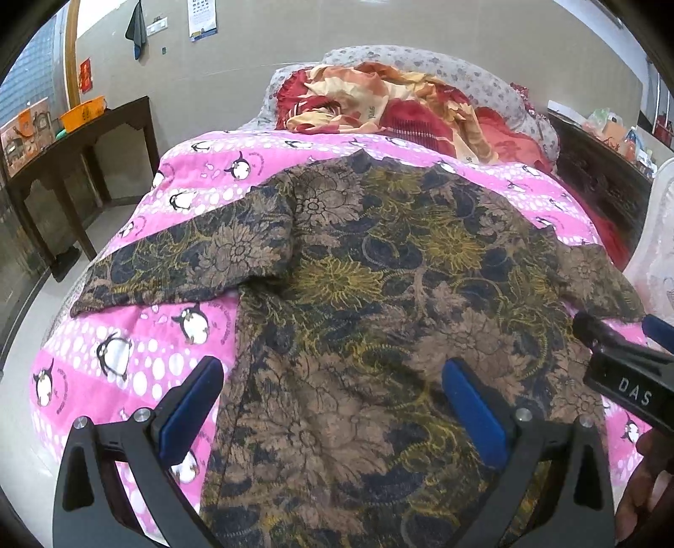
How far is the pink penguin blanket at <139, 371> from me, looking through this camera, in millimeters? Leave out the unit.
198

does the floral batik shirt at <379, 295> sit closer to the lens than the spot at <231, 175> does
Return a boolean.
True

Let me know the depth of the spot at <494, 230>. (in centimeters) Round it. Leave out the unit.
33

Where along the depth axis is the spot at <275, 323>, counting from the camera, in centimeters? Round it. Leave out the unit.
24

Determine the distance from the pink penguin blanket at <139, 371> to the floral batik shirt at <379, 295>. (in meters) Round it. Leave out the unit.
0.27

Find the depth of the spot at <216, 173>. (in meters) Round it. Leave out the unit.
0.39

